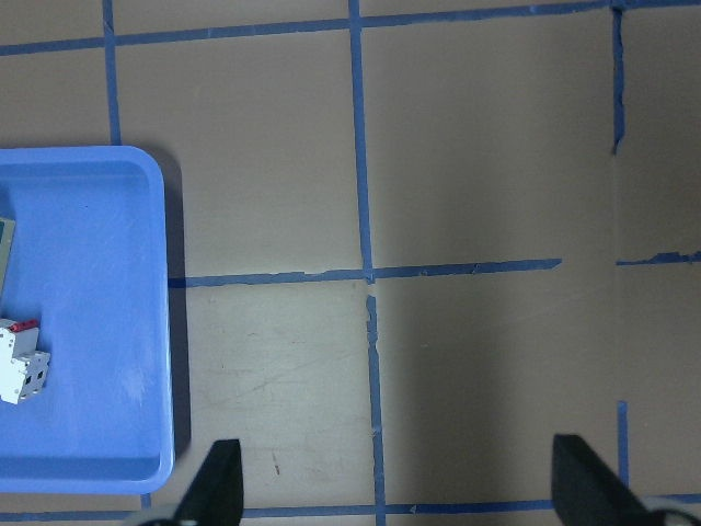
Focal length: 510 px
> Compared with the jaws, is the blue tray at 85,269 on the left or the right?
Left.
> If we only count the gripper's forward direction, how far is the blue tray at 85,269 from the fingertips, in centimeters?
About 34.7cm.
